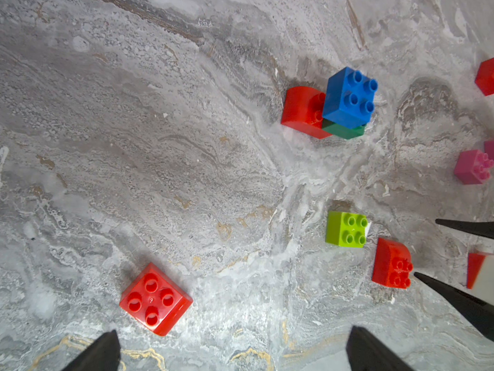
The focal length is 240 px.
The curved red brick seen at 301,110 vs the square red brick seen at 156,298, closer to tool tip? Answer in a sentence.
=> Between the curved red brick seen at 301,110 and the square red brick seen at 156,298, the end effector is closest to the square red brick.
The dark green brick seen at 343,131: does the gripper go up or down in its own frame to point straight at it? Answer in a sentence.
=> To aim directly at the dark green brick seen at 343,131, the end effector must shift, in its own frame, up.
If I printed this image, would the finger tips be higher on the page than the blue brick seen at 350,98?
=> No.
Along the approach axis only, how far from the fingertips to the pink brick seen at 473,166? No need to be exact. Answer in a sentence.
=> The fingertips would draw level with the pink brick seen at 473,166 after a forward move of 0.22 m.
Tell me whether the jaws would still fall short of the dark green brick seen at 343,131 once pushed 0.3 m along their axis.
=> no
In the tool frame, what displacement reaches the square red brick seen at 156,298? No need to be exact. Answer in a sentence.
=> Measured from the fingertips in the gripper frame, the square red brick seen at 156,298 lies 0.06 m to the left, 0.05 m down and 0.06 m forward.
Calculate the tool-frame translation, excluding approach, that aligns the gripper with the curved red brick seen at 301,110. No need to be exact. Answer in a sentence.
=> In the end effector's frame, pointing the fingers straight at the curved red brick seen at 301,110 calls for a shift of 0.06 m to the right and 0.06 m up.
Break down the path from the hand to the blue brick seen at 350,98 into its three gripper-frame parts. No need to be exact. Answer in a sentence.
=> Relative to the gripper's fingertips, the blue brick seen at 350,98 is positioned 0.08 m to the right, 0.07 m up and 0.12 m forward.
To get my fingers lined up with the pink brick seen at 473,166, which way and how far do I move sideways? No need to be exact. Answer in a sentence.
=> The off-center distance of the pink brick seen at 473,166 from the gripper centerline is 0.30 m to the right.
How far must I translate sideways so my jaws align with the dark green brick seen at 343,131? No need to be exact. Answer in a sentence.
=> The left/right gap between the gripper fingers and the dark green brick seen at 343,131 measures 0.10 m to the right.
